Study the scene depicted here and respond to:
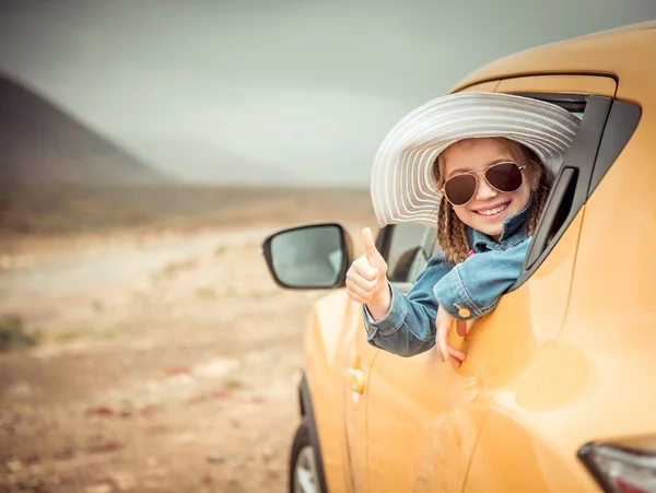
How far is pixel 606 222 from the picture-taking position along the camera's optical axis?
129 cm

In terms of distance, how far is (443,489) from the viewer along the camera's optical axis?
1.45 metres

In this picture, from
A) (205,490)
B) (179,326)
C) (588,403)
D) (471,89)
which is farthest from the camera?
(179,326)

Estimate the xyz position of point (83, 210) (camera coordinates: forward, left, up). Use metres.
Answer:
(14.10, 4.35, 0.64)

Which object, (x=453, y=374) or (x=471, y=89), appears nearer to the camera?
(x=453, y=374)

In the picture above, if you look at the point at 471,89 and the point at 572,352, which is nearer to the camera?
the point at 572,352

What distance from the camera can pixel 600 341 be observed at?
121 centimetres

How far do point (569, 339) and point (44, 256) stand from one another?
1278cm

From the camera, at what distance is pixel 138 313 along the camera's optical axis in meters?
10.4

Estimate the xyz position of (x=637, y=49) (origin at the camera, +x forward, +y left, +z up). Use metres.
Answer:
(1.42, -0.55, 0.35)

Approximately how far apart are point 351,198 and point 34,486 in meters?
8.77

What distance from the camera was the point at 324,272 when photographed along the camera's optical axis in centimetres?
297

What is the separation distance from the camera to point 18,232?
1331 centimetres

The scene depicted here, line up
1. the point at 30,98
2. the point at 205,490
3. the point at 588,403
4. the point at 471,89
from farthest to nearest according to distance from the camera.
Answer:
the point at 30,98, the point at 205,490, the point at 471,89, the point at 588,403

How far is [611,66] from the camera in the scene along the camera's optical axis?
143 cm

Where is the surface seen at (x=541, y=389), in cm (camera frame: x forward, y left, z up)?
(123, -33, -22)

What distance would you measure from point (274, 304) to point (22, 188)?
18.3ft

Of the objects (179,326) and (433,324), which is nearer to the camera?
(433,324)

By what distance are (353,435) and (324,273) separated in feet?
2.79

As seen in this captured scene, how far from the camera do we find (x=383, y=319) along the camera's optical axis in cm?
168

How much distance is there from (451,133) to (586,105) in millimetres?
331

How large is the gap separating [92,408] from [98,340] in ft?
8.95

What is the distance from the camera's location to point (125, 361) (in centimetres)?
772
